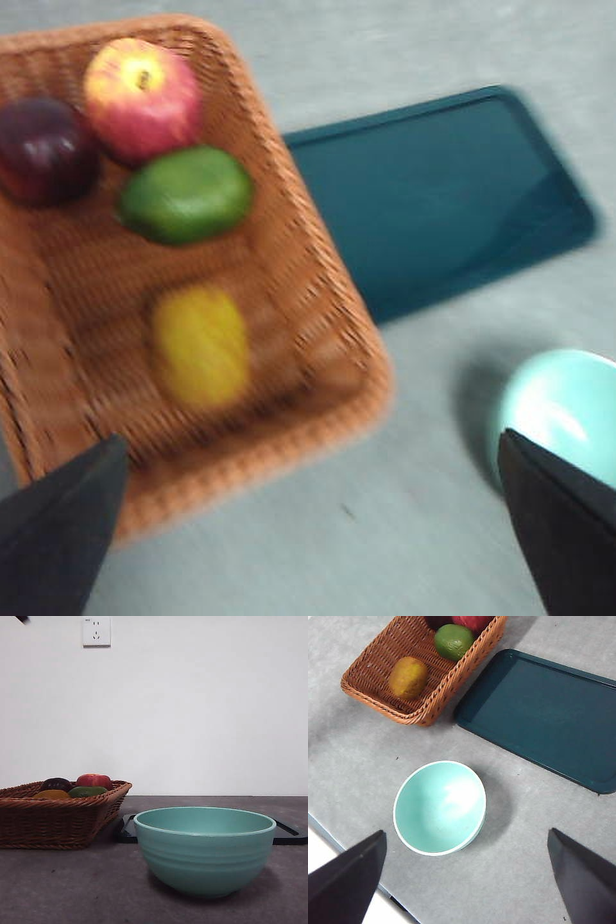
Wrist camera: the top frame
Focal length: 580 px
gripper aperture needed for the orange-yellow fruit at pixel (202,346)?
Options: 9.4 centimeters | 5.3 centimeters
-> 5.3 centimeters
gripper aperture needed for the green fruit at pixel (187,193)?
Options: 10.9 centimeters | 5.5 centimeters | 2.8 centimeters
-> 5.5 centimeters
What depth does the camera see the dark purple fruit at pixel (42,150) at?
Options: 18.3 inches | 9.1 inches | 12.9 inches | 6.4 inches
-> 12.9 inches
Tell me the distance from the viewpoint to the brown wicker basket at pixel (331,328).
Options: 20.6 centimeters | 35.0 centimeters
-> 35.0 centimeters
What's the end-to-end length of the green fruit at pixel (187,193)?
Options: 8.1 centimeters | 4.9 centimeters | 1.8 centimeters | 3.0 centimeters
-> 8.1 centimeters
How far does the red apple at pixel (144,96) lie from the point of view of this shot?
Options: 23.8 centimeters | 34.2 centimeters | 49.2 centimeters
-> 34.2 centimeters
